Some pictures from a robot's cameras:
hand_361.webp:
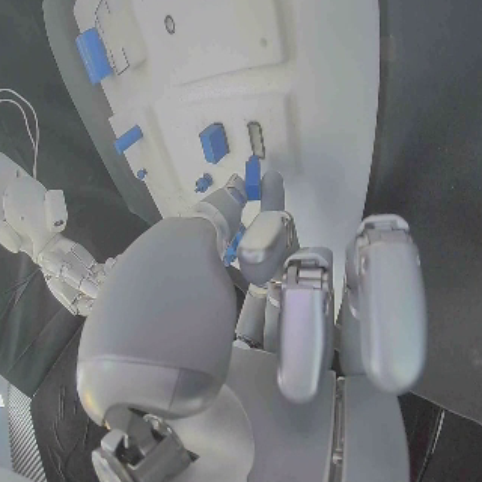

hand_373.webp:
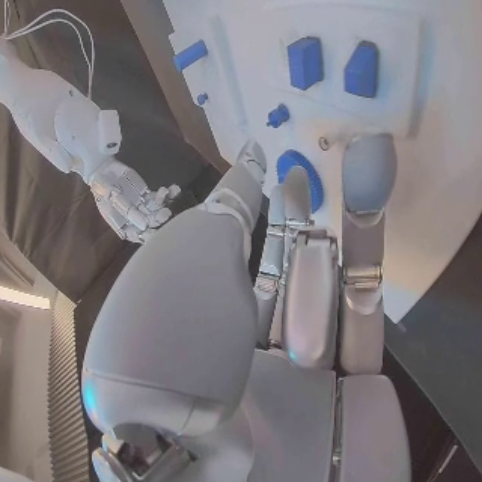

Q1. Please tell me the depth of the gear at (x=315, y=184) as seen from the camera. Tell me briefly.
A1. Looks like 17.9 centimetres.

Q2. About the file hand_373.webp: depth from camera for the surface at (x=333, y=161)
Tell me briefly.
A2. Approximately 15.3 centimetres.

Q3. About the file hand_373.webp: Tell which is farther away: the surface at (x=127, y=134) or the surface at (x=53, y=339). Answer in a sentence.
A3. The surface at (x=53, y=339) is farther.

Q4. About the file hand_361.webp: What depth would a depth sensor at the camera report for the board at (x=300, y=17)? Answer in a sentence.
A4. The camera is 7.7 centimetres from the board at (x=300, y=17).

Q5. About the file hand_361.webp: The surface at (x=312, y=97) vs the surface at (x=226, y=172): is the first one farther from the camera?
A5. No.

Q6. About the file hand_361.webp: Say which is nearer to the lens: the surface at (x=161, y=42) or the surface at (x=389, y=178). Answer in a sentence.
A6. The surface at (x=389, y=178) is closer.

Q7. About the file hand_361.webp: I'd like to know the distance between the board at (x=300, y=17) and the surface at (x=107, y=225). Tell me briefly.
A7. ~130.2 centimetres

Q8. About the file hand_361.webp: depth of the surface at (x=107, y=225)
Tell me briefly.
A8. About 107.2 centimetres.

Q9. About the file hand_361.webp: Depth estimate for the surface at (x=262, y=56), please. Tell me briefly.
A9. Approximately 9.6 centimetres.

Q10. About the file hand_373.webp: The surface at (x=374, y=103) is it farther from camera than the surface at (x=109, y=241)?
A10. No.

